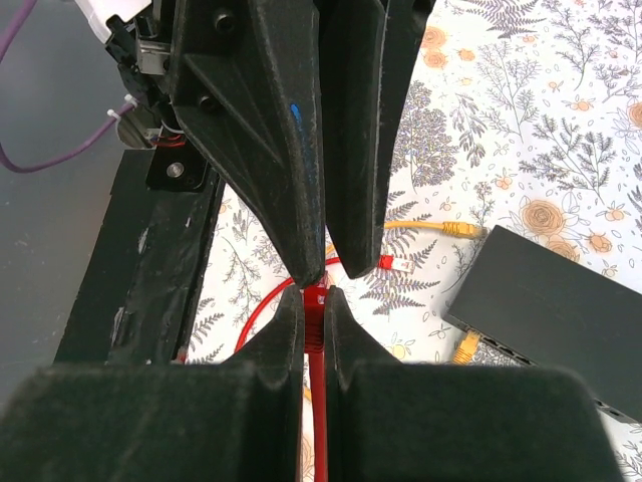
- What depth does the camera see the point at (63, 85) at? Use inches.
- 21.2 inches
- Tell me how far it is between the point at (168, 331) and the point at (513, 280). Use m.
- 0.323 meters
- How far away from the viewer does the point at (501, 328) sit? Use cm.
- 32.7 centimeters
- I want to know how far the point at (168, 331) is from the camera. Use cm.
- 38.1 centimeters
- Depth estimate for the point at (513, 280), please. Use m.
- 0.342 meters
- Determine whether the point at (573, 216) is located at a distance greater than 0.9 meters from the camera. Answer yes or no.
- no
